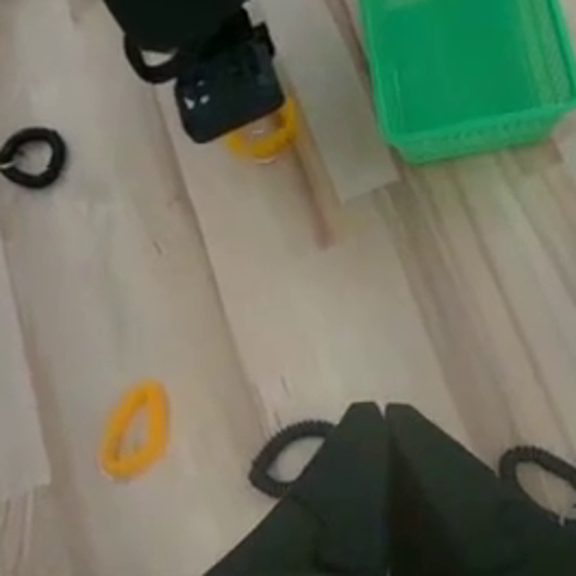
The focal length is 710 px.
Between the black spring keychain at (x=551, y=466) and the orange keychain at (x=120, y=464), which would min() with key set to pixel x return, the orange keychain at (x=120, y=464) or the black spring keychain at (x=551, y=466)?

The orange keychain.

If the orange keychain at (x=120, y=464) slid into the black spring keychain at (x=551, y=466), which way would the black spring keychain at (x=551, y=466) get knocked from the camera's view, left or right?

Right.

